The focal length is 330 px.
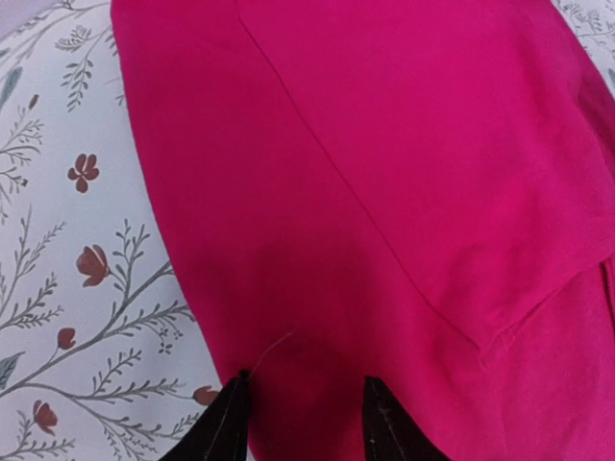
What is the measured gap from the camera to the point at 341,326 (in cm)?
9.9

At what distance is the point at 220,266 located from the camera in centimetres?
10.4

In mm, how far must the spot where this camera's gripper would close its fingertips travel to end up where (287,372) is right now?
9

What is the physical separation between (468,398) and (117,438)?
0.434ft

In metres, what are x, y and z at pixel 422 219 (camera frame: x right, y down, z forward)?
(0.040, -0.002, 0.106)

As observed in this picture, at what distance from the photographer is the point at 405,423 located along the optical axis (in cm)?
6.5

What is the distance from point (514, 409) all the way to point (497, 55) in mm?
162

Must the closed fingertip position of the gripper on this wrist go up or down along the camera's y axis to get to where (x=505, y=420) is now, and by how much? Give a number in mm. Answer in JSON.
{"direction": "down", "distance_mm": 25}

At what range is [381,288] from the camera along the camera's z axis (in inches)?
3.97

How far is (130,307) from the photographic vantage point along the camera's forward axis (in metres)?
0.105

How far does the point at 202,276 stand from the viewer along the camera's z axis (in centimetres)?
10.5

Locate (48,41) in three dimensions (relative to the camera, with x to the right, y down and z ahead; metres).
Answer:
(-0.148, -0.106, 0.128)

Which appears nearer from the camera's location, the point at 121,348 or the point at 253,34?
the point at 121,348

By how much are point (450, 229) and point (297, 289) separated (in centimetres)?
5.6

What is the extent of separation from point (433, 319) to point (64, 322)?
0.137 metres

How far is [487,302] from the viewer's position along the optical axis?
0.100 meters

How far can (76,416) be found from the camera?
95 mm

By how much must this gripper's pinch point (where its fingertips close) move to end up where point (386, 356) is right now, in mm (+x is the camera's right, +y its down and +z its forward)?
(26, -10, 3)

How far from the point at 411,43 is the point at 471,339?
0.409 ft

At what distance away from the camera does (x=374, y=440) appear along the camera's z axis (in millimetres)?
76

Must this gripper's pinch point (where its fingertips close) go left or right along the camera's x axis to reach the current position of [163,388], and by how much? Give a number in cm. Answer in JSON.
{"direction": "left", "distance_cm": 5.1}

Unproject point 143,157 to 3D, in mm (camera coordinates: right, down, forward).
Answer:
(-62, -27, 115)

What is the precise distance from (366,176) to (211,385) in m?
0.090

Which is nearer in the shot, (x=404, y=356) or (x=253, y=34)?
(x=404, y=356)
